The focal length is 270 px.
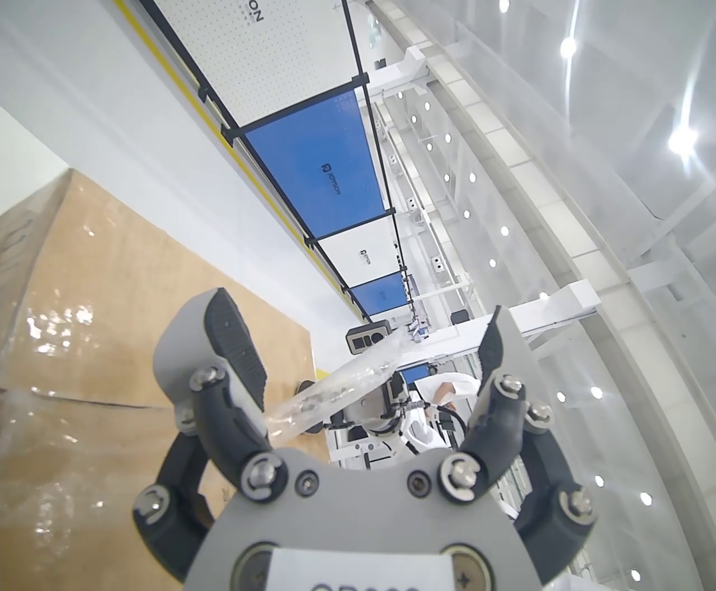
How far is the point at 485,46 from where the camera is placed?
16.566 ft

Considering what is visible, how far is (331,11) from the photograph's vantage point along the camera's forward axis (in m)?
1.503

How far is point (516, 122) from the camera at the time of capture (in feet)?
17.798

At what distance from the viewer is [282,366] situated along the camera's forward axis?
0.305 m

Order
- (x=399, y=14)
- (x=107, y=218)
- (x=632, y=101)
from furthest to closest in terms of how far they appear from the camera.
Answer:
(x=399, y=14) → (x=632, y=101) → (x=107, y=218)

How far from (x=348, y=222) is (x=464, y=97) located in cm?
518.4

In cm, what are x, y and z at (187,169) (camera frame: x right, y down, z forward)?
(-98.9, -70.6, 144.6)

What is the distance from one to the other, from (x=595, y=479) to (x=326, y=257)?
626.2 centimetres

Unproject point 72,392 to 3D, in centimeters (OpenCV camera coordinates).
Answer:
(-12.7, 4.2, 10.7)

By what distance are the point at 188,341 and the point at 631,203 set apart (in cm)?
610.0

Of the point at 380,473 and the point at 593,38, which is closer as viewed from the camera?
the point at 380,473

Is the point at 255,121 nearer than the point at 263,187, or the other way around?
the point at 255,121

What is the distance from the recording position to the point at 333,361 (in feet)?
9.449

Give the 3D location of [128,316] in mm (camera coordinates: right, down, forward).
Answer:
(-131, 11, 142)

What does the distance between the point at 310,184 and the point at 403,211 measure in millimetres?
4899

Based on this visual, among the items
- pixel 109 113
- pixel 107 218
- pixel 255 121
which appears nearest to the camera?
pixel 107 218

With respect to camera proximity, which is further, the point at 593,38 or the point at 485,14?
the point at 485,14

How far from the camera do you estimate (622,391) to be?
474.1 cm

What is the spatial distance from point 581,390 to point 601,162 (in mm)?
4366

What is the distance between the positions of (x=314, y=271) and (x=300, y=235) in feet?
1.436

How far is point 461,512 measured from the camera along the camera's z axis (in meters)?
0.055

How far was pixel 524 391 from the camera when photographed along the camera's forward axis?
0.255ft

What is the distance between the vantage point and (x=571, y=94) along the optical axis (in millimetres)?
4060
